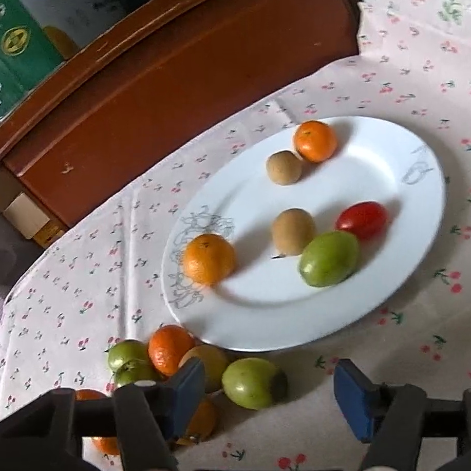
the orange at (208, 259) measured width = 1.4 inches
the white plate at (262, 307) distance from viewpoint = 8.8 inches
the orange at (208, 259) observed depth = 9.5 inches
